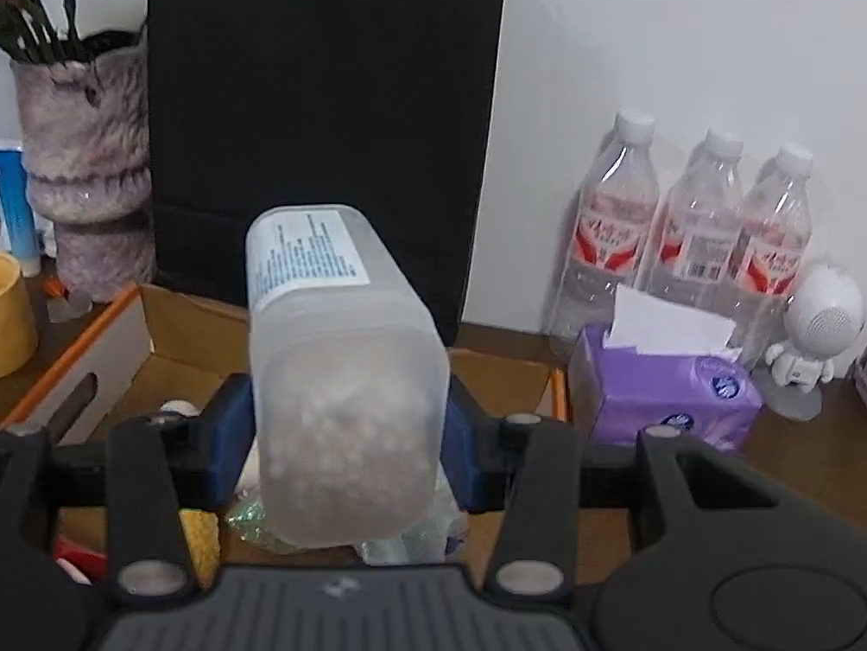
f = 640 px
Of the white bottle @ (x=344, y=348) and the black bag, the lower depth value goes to the white bottle.
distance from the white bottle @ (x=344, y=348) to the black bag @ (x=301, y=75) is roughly 332 millimetres
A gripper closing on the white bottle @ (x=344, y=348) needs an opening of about 39 millimetres.
